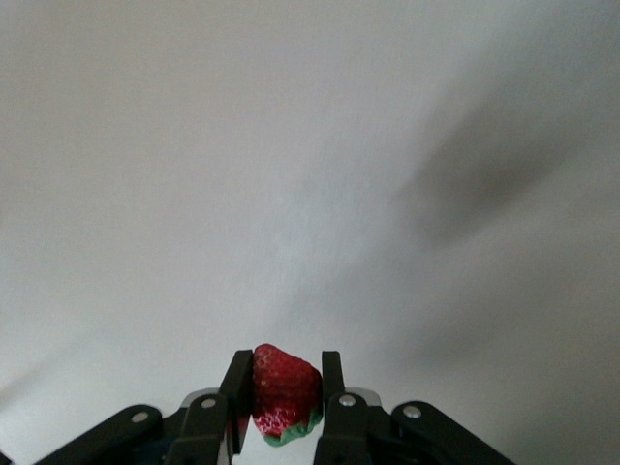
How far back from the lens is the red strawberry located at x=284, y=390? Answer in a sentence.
From the viewpoint of this photo, the red strawberry located at x=284, y=390 is 14.0 centimeters away.

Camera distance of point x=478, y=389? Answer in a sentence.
The z-distance from the camera to point x=478, y=389 is 25.6 centimeters.

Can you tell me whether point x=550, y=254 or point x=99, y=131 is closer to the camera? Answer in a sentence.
The nearer to the camera, of point x=550, y=254 and point x=99, y=131, is point x=550, y=254.

